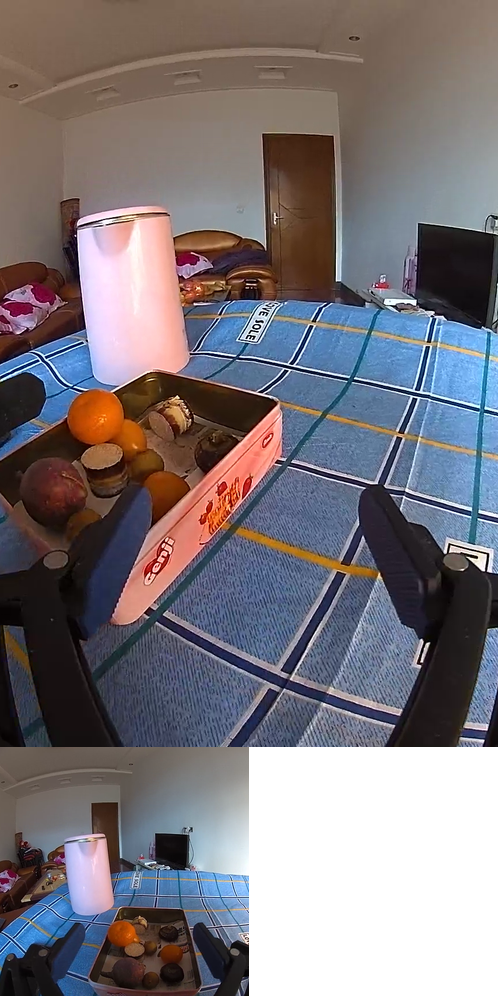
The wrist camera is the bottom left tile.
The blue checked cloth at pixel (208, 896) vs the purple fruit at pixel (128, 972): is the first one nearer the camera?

No.

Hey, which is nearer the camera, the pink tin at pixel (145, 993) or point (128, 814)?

The pink tin at pixel (145, 993), by the look of it.

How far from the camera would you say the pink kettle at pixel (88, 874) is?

It's about 33.8 cm away.

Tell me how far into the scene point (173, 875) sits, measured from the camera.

Point (173, 875) sits about 48.3 cm away.

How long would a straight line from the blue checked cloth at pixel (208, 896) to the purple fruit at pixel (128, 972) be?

It comes to 38.4 cm.

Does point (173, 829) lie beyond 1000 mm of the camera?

Yes.

